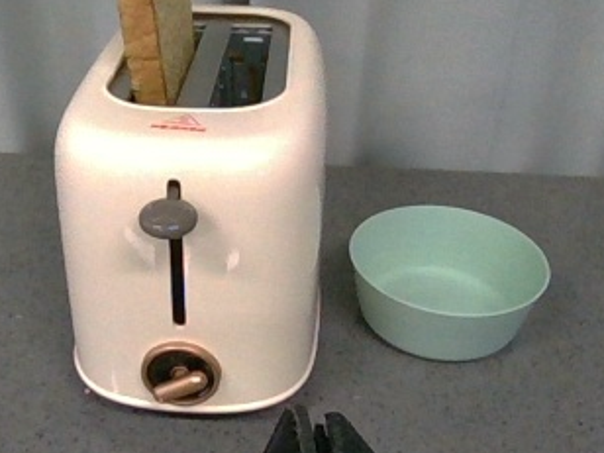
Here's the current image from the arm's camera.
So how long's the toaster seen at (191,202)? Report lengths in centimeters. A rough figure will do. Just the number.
18
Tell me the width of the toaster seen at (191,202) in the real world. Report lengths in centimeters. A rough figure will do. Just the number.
12
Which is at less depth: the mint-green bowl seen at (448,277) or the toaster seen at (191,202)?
toaster
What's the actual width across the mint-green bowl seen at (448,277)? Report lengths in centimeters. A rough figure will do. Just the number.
11
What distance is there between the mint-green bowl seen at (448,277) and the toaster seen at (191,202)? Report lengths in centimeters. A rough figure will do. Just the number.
26
